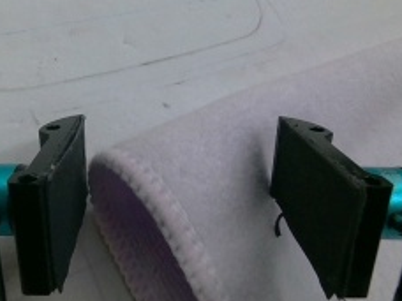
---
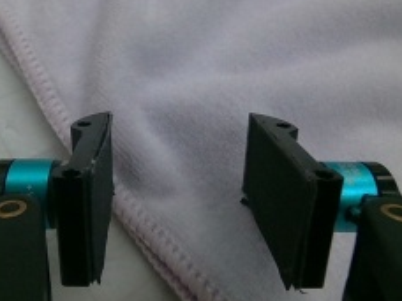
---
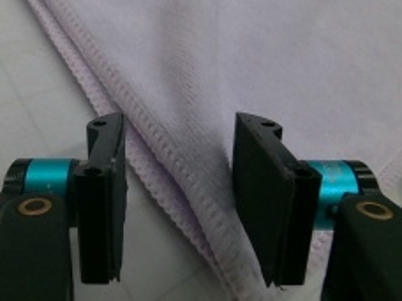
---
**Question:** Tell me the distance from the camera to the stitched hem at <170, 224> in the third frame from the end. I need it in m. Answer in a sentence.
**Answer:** The range from the camera to the stitched hem at <170, 224> in the third frame from the end is 0.075 meters.

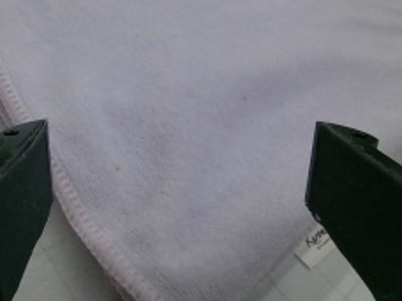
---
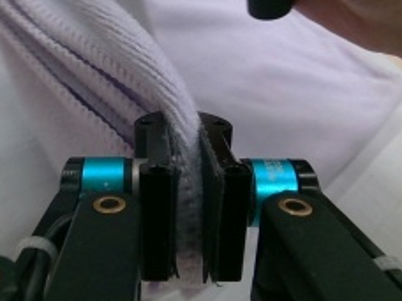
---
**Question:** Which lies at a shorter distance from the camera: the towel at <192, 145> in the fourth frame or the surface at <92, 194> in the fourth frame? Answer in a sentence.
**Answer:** The nearer to the camera, of the towel at <192, 145> in the fourth frame and the surface at <92, 194> in the fourth frame, is the surface at <92, 194> in the fourth frame.

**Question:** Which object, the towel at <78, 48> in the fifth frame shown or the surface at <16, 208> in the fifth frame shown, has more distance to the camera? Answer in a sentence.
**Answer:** Comparing the surface at <16, 208> in the fifth frame shown and the towel at <78, 48> in the fifth frame shown, the more distant object is the surface at <16, 208> in the fifth frame shown.

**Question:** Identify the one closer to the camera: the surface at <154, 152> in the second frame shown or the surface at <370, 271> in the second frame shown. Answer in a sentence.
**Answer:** When the surface at <154, 152> in the second frame shown and the surface at <370, 271> in the second frame shown are compared by distance to the camera, the closer is the surface at <370, 271> in the second frame shown.

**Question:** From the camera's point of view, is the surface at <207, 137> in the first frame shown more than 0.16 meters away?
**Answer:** nope

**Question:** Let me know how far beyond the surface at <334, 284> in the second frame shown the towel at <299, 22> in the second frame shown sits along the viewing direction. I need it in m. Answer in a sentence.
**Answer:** Compared with the surface at <334, 284> in the second frame shown, the towel at <299, 22> in the second frame shown is farther from the lens by 0.076 meters.

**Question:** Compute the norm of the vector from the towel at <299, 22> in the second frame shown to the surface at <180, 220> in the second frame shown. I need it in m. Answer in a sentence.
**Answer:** Taking depth into account, the towel at <299, 22> in the second frame shown and the surface at <180, 220> in the second frame shown are 0.126 meters apart.

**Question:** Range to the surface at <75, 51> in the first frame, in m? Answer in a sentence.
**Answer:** By my estimate, the surface at <75, 51> in the first frame is 0.126 meters from the camera.

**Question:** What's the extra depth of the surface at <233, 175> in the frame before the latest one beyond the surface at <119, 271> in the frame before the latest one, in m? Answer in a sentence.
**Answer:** The surface at <233, 175> in the frame before the latest one is farther from the camera than the surface at <119, 271> in the frame before the latest one by 0.056 meters.

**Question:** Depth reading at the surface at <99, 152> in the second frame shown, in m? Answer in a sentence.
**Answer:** The surface at <99, 152> in the second frame shown is at a depth of 0.078 meters.

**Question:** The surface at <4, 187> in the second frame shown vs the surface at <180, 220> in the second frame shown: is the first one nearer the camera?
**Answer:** yep

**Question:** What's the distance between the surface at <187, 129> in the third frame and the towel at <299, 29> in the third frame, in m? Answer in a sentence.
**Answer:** The Euclidean distance from the surface at <187, 129> in the third frame to the towel at <299, 29> in the third frame measures 0.109 meters.

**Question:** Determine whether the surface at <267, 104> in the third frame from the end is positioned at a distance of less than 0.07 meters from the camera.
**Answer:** nope

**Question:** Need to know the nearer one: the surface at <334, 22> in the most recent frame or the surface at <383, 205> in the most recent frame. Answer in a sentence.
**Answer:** Comparing the surface at <334, 22> in the most recent frame and the surface at <383, 205> in the most recent frame, the smaller distance from the camera belongs to the surface at <334, 22> in the most recent frame.

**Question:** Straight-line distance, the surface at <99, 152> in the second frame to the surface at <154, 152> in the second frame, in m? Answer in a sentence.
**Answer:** The distance separating the surface at <99, 152> in the second frame and the surface at <154, 152> in the second frame is roughly 0.028 meters.

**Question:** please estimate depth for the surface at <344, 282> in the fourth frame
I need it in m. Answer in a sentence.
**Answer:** The distance from the camera to the surface at <344, 282> in the fourth frame is 0.152 meters.

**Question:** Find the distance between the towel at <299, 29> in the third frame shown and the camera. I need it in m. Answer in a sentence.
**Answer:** By my estimate, the towel at <299, 29> in the third frame shown is 0.193 meters from the camera.

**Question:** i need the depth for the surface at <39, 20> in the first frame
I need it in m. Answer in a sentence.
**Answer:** The surface at <39, 20> in the first frame lies at roughly 0.127 meters from the camera.

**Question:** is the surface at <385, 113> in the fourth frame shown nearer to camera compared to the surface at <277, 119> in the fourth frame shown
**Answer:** nope

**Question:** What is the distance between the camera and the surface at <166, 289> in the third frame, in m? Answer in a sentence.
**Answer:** Measured from the camera, the surface at <166, 289> in the third frame is 0.106 meters away.

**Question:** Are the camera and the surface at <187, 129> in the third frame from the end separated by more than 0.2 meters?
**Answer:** nope

